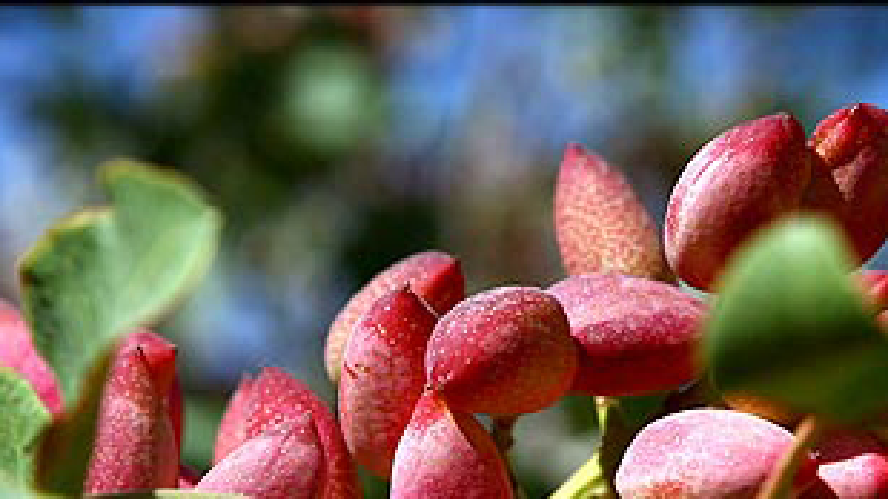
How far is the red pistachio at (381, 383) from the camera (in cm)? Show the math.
Opposite edges: (416, 293), (352, 455)
Actual size ≈ 1.9 cm
Size in pixels = sqrt((416 - 352)^2 + (455 - 293)^2) = 174 px
Focal length ≈ 3170 px
Depth = focal length * actual size / size in pixels = 3170 * 1.9 / 174 = 34.6 cm
